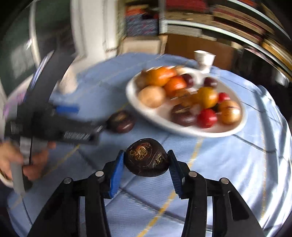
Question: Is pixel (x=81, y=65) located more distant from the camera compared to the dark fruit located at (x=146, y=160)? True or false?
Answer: true

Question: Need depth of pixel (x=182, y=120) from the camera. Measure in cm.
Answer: 15.7 cm

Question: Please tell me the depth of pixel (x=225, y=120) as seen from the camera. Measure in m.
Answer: 0.156 m

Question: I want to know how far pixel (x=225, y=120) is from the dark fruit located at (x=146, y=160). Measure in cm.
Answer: 14.9 cm

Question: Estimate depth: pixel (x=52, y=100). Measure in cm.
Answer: 25.9 cm

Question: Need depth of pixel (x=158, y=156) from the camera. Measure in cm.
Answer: 10.7 cm

